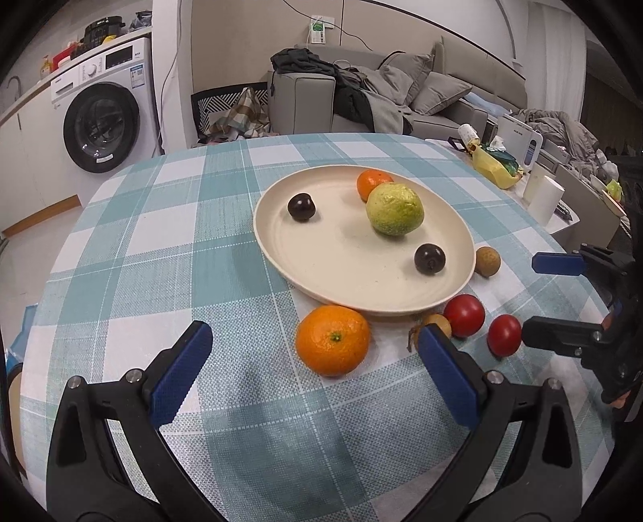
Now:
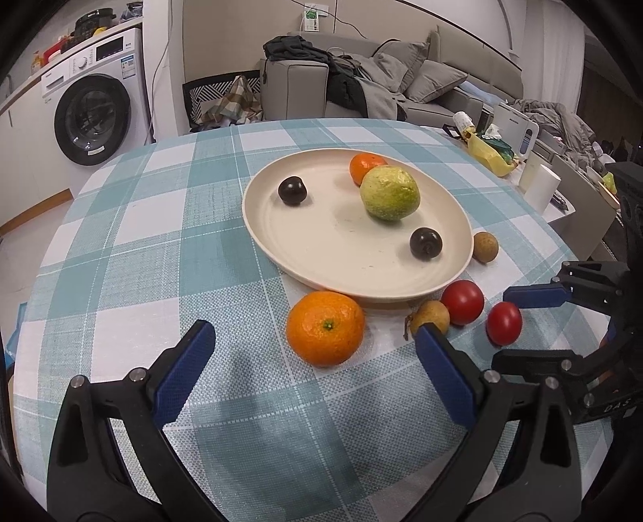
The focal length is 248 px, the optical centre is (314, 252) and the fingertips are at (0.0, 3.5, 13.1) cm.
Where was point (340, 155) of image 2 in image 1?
[347, 172]
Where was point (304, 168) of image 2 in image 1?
[312, 185]
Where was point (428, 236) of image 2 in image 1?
[432, 252]
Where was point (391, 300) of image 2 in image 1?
[395, 313]
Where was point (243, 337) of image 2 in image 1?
[254, 348]
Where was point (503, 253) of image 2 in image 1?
[505, 266]
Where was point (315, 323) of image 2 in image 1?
[323, 335]
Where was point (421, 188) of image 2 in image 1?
[425, 203]
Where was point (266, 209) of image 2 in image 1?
[276, 224]
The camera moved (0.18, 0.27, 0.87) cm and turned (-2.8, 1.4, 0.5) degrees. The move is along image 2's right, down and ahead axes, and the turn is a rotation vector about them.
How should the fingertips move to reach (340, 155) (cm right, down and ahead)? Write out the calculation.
In image 1: (347, 172)
Lens distortion: small
Without the rotation = (347, 172) rotated by (2.8, -1.4, -0.5) degrees = (341, 158)
Parallax in y = 158 − 155 = 3 px, too small to triangulate
Estimated depth ≈ 29.6 cm
Right of the camera ≈ 3.2 cm
Down from the camera ≈ -12.2 cm
From the fingertips = (right, down, depth) − fingertips = (3.2, -12.2, 29.6) − (0.0, 3.5, 13.1) = (3.2, -15.7, 16.5) cm
Between the fingers? no
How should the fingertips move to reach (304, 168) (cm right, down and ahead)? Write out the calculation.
In image 1: (312, 185)
Lens distortion: small
Without the rotation = (312, 185) rotated by (2.8, -1.4, -0.5) degrees = (305, 172)
Parallax in y = 172 − 168 = 4 px, too small to triangulate
Estimated depth ≈ 28.4 cm
Right of the camera ≈ -1.3 cm
Down from the camera ≈ -10.0 cm
From the fingertips = (right, down, depth) − fingertips = (-1.3, -10.0, 28.4) − (0.0, 3.5, 13.1) = (-1.3, -13.5, 15.3) cm
Between the fingers? no
